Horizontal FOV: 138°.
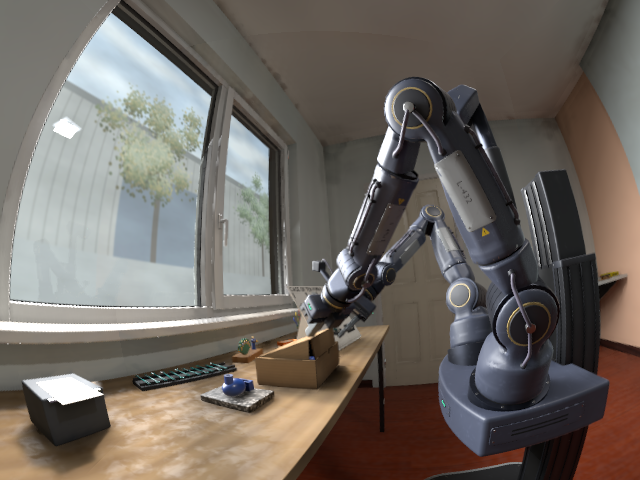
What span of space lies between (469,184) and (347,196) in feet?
8.022

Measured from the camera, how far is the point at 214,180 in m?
1.202

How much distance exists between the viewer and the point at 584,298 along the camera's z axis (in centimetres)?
36.1

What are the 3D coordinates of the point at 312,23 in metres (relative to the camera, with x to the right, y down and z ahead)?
(-0.048, -1.395, 1.317)

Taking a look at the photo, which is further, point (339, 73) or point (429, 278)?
point (429, 278)

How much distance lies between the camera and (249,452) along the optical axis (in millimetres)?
276

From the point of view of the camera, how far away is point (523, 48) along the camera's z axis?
126.7 cm

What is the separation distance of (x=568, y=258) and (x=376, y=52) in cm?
184.8

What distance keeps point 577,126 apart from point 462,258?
106.06 inches

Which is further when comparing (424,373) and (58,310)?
(424,373)

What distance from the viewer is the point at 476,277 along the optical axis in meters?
2.152

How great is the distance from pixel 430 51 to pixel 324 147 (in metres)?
1.628

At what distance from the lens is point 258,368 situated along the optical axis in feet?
1.943

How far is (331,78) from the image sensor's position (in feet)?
6.091

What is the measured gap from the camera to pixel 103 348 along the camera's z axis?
49.9 centimetres

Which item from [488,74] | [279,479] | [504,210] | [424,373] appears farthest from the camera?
[424,373]

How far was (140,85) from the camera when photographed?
2.290m

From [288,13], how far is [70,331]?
185.3 cm

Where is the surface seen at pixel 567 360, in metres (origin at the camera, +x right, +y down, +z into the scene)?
(0.530, 0.258, 0.350)

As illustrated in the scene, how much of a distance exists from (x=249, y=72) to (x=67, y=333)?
1.670 metres

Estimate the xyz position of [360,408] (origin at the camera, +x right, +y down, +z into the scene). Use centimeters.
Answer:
(32.4, 134.7, 181.6)

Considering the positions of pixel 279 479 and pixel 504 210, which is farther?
pixel 504 210

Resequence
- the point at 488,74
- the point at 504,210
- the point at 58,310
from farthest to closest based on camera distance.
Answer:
the point at 488,74, the point at 58,310, the point at 504,210
